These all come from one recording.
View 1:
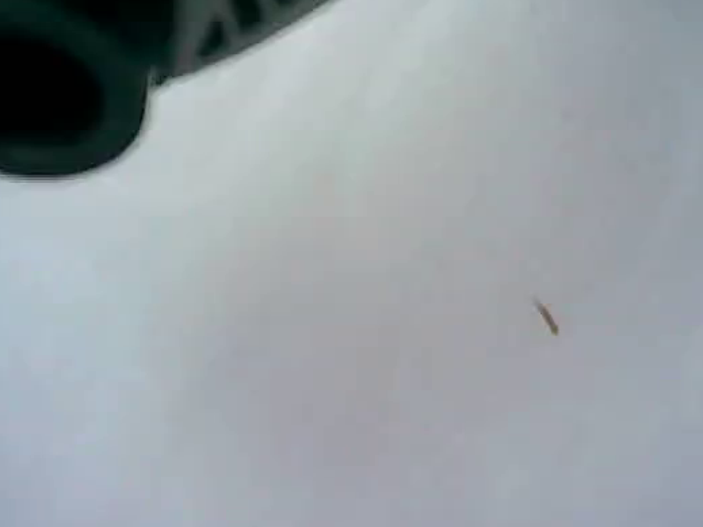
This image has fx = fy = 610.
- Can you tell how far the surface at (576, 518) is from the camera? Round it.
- around 23 centimetres
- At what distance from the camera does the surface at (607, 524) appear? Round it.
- around 23 centimetres
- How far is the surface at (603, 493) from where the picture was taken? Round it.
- around 23 centimetres
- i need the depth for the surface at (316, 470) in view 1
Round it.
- around 22 centimetres
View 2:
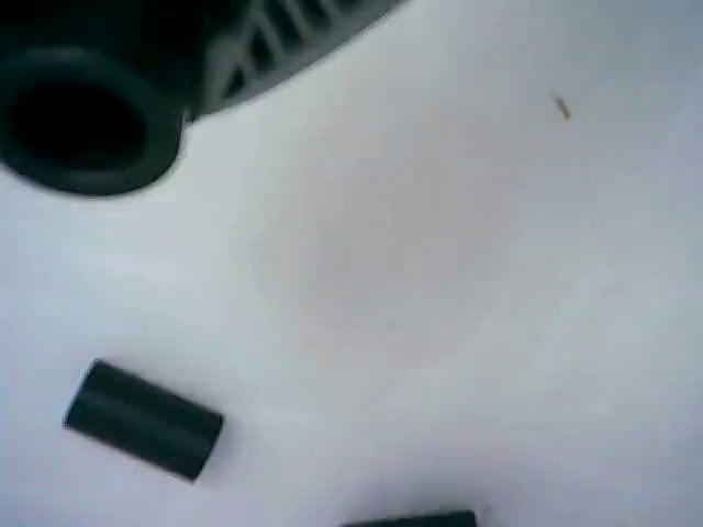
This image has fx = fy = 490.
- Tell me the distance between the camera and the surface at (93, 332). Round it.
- around 23 centimetres
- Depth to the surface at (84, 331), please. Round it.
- around 23 centimetres
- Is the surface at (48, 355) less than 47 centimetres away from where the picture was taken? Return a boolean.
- true
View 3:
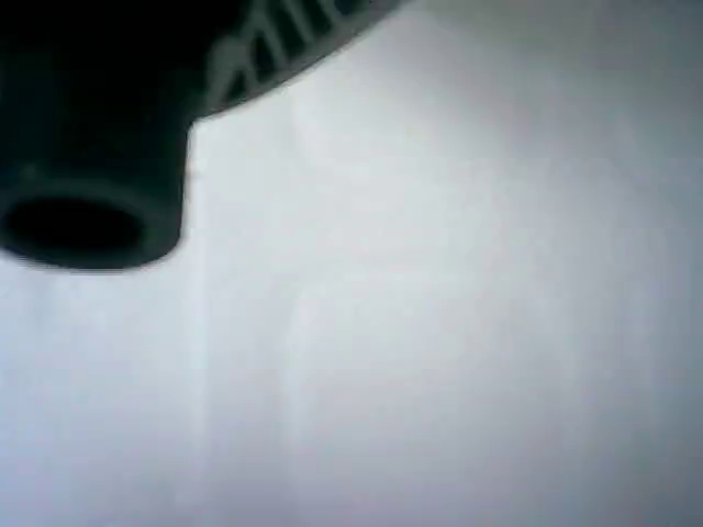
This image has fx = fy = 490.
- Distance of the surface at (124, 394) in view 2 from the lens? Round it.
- around 22 centimetres
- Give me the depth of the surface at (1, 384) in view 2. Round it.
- around 22 centimetres
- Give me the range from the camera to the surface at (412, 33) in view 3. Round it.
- around 19 centimetres
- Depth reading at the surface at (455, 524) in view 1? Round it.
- around 22 centimetres
